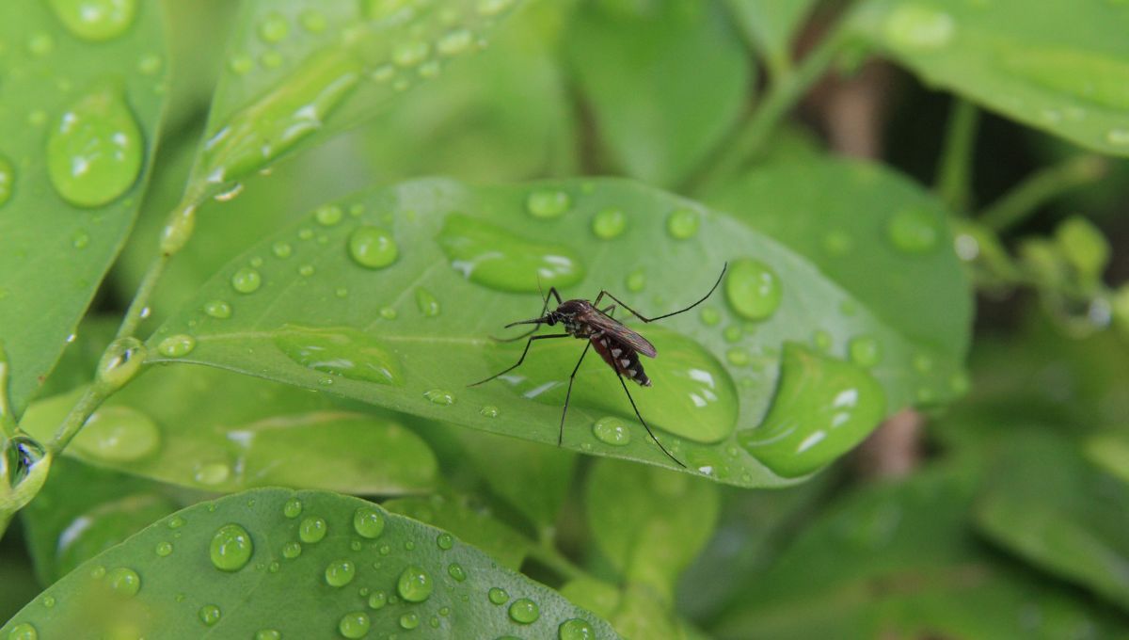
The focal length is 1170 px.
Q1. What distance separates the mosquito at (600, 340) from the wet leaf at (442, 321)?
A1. 0.4 inches

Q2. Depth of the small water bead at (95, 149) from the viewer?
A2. 2.0 inches

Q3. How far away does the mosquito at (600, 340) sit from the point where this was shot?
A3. 2.2 inches

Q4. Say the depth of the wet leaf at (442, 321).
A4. 2.0 inches

